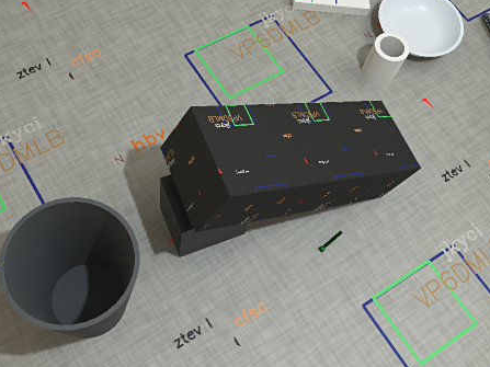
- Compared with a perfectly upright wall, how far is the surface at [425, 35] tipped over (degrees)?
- 90°
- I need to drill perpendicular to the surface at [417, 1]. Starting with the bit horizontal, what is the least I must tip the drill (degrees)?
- 43°
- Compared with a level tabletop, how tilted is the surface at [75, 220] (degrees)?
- 82°
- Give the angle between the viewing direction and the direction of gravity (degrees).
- 26°
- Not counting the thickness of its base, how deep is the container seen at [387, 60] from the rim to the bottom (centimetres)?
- 4 centimeters
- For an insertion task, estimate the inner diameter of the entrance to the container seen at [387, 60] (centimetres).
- 2 centimeters
